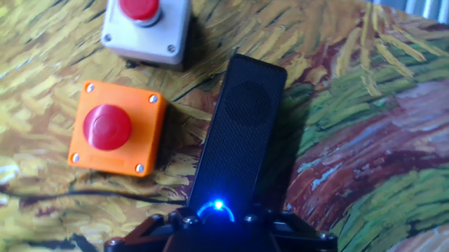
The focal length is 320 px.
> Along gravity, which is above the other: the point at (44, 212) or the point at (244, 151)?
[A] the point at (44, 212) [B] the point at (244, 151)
[B] the point at (244, 151)
